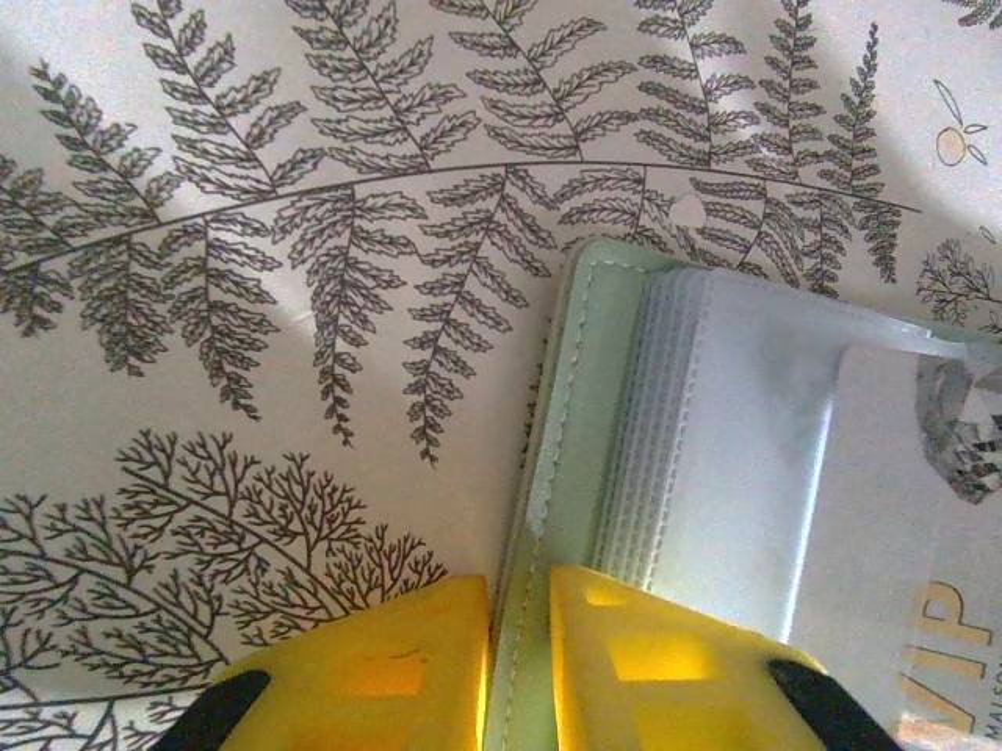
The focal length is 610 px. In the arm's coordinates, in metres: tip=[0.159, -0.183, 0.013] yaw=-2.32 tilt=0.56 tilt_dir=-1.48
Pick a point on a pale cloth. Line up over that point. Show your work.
Pale cloth: at (234, 237)
Where the gripper would land: (518, 599)
Gap right in the picture ≈ -0.039 m
Gap up in the picture ≈ 0.054 m
Picture right, in the arm's axes = (cos(yaw), sin(yaw)) = (cos(-2.32), sin(-2.32)) = (-0.681, -0.732)
Picture up, in the arm's axes = (-sin(yaw), cos(yaw)) = (0.732, -0.681)
Move = gap right · picture right + gap up · picture up = -0.039 · (-0.681, -0.732) + 0.054 · (0.732, -0.681) = (0.066, -0.008) m
Goal = tip + move = (0.159, -0.183) + (0.066, -0.008) = (0.225, -0.191) m
Length of the move = √(0.066² + (-0.008)²) = 0.066 m
Lined up already (within 0.02 m)? 0.066 ≥ 0.02, so no
